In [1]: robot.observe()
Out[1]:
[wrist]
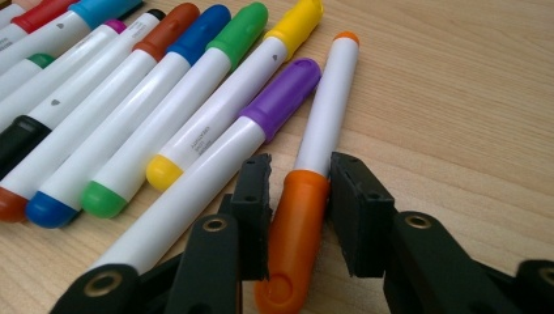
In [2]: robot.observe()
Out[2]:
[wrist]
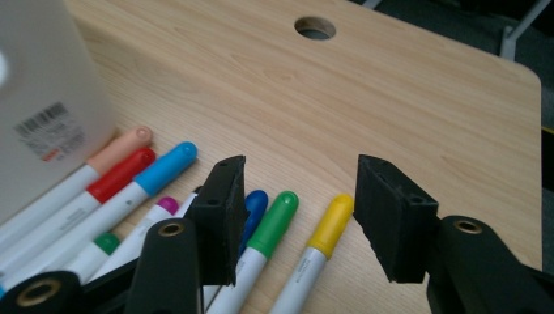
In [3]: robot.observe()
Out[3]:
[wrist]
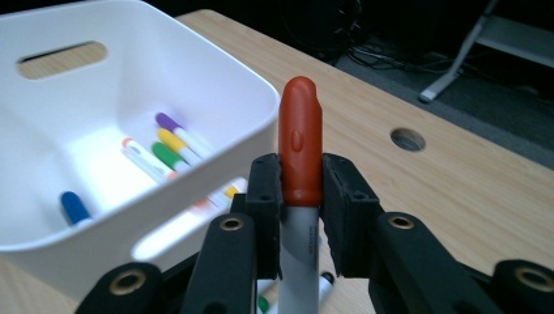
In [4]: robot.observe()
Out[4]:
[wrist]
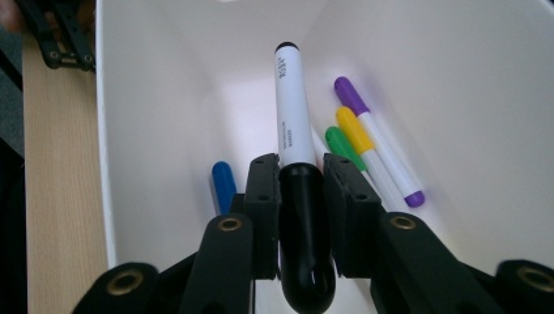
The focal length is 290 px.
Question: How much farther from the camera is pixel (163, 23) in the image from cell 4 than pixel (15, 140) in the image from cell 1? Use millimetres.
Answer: 84 mm.

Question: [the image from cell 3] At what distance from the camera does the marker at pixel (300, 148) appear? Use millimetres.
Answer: 96 mm.

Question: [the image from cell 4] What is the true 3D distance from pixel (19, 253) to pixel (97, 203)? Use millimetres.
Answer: 115 mm.

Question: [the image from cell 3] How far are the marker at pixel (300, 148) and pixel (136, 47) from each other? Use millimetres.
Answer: 313 mm.

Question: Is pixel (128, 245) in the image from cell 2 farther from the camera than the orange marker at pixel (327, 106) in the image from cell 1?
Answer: Yes.

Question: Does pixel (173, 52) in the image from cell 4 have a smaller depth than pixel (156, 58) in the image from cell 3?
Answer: Yes.

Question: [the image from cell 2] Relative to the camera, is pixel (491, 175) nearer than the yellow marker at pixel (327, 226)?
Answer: No.

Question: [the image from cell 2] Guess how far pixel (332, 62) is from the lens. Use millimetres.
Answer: 296 mm.

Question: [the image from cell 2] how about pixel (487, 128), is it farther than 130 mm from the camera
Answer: Yes.

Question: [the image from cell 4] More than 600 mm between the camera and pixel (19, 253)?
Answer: No.

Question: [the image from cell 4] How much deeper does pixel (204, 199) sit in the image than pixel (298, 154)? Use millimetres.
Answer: 113 mm.

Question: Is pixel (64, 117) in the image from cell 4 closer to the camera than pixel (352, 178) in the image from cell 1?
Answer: No.

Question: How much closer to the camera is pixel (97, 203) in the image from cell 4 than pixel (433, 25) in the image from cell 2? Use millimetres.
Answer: 1358 mm.

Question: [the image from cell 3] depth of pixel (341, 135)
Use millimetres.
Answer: 392 mm.

